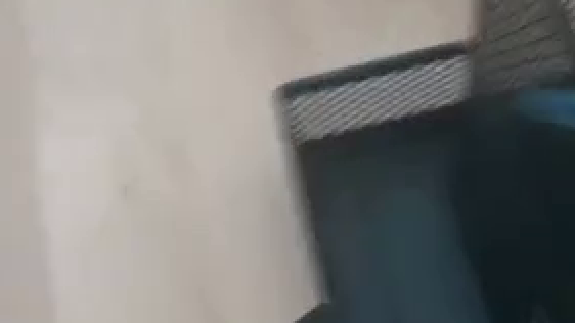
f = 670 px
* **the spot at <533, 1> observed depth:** 5.2 in
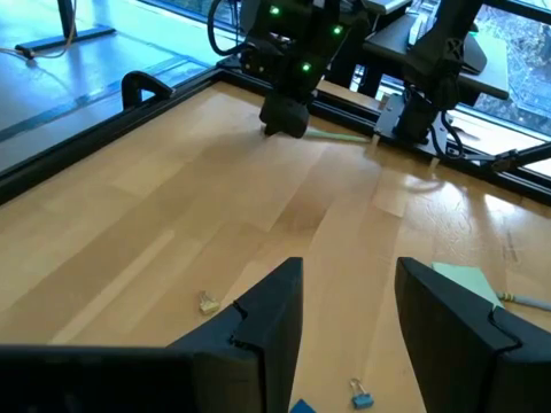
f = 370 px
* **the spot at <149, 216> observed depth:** 15.9 in
